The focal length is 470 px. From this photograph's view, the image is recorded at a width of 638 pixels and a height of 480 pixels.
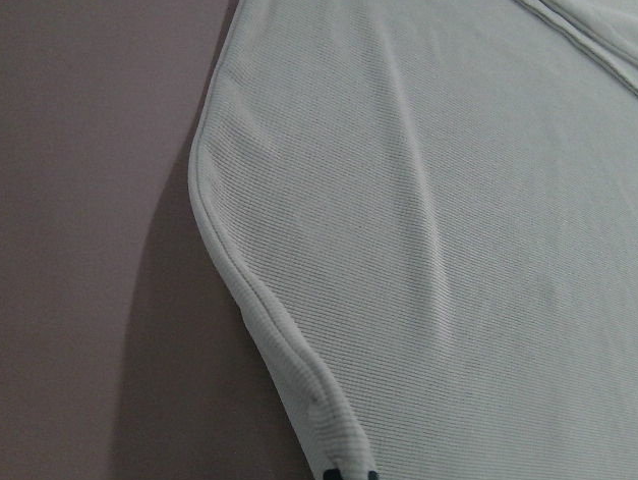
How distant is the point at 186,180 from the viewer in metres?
0.224

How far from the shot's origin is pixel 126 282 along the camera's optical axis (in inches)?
7.98

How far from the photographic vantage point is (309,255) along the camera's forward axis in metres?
0.246

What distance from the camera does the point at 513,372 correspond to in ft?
0.968

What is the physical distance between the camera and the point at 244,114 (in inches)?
9.60

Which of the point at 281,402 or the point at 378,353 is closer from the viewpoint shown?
the point at 281,402

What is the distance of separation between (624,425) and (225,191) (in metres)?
0.324

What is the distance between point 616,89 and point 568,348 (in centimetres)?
24.9

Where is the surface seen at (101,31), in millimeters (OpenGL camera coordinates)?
(-101, 97, -219)

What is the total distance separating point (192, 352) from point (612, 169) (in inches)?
14.45

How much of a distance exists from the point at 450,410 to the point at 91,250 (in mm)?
205

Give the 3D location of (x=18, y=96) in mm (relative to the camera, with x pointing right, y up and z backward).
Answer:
(-126, 60, -198)

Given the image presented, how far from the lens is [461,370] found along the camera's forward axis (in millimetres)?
276

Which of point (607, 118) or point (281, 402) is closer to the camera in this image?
point (281, 402)

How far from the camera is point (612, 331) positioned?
35.0cm

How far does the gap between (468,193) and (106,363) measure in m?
0.232

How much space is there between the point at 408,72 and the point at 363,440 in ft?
0.751

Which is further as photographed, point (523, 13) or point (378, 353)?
point (523, 13)

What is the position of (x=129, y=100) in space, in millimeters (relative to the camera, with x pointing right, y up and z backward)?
(-87, 64, -219)

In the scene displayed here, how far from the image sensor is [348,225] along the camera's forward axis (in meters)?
0.261

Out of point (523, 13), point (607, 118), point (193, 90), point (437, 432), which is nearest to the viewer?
point (193, 90)

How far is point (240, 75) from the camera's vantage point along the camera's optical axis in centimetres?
24.7

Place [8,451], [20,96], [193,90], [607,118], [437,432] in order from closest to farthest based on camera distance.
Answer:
1. [8,451]
2. [20,96]
3. [193,90]
4. [437,432]
5. [607,118]
